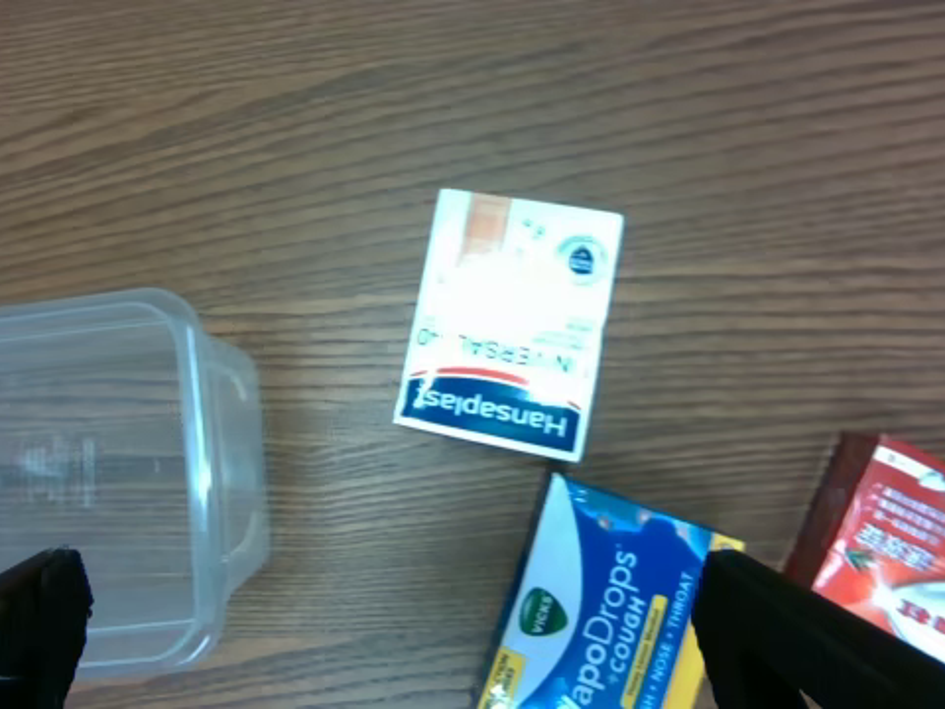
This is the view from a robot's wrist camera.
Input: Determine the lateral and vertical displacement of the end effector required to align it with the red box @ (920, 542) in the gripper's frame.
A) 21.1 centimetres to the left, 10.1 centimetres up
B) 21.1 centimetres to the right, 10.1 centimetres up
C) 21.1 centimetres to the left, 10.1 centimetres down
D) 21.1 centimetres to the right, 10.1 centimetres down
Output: D
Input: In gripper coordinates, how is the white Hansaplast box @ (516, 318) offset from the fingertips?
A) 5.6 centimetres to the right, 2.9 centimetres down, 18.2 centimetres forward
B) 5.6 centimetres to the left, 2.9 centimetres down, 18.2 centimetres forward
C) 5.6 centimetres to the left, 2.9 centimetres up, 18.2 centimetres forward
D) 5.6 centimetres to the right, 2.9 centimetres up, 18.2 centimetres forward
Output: A
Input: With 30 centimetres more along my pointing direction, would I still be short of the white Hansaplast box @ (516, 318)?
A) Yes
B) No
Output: B
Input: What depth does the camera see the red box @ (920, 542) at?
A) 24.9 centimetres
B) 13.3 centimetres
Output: A
